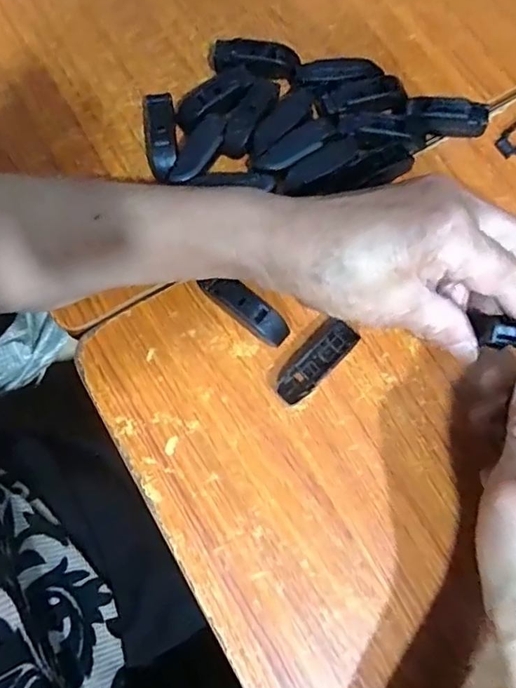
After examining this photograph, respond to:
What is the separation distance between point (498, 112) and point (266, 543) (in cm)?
30.7

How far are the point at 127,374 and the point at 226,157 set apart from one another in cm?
14.9

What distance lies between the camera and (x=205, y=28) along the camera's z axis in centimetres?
37.1

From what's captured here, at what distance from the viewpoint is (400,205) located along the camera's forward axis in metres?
0.25

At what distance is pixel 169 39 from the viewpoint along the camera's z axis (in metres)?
0.37

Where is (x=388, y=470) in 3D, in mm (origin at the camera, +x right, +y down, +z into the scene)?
(71, 69, 307)

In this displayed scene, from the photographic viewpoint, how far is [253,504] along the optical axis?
299 millimetres

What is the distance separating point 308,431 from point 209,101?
0.692ft

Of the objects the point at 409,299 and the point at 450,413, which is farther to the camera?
the point at 450,413

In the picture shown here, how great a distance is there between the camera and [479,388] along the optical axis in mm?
289

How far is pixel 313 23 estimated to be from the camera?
37.7 centimetres

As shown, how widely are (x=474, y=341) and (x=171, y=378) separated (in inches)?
6.47

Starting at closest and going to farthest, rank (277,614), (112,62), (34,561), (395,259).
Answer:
(395,259) → (277,614) → (34,561) → (112,62)

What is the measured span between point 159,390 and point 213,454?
0.05 meters

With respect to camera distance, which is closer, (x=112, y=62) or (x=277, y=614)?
(x=277, y=614)

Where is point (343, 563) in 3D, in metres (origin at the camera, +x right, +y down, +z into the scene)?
(0.045, 0.115, 0.295)

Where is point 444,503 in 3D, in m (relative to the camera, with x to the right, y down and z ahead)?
(0.100, 0.086, 0.304)

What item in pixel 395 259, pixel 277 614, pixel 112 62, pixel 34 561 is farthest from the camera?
pixel 112 62

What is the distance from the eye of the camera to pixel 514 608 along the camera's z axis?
0.22 metres

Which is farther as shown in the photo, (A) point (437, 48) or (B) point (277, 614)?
(A) point (437, 48)

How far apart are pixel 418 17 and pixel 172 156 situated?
0.20 metres

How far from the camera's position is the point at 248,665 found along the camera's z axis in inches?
11.09

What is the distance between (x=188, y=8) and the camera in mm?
374
